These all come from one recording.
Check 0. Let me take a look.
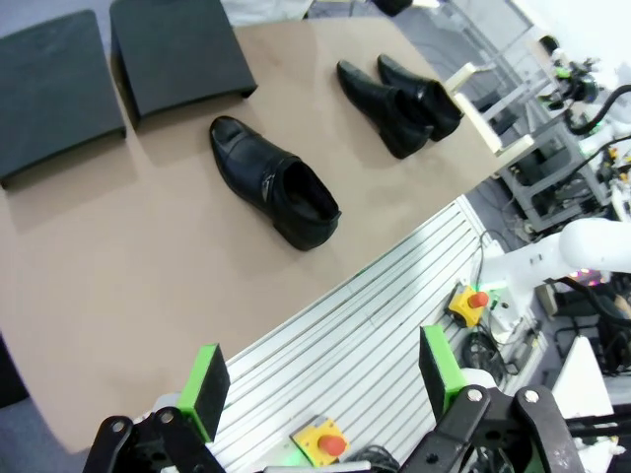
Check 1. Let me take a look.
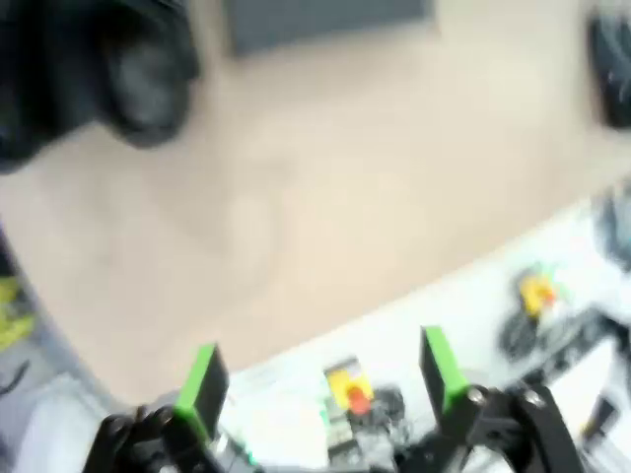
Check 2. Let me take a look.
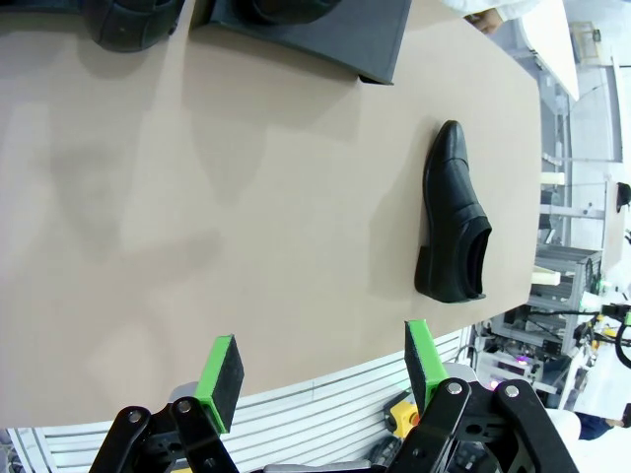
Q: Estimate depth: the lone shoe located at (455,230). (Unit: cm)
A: 45.9 cm
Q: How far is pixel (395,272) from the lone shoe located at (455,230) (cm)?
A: 10.4 cm
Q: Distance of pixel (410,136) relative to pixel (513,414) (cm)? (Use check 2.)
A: 45.7 cm
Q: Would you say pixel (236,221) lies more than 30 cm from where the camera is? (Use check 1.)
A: yep
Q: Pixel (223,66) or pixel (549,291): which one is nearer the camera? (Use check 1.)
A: pixel (223,66)
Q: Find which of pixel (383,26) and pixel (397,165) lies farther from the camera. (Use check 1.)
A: pixel (397,165)
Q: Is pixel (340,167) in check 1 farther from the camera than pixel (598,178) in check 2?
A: nope
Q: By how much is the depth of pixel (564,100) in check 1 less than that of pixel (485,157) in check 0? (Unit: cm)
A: 46.0 cm
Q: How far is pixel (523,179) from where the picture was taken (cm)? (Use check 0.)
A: 262.6 cm
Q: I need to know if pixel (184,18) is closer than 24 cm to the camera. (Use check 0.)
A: nope
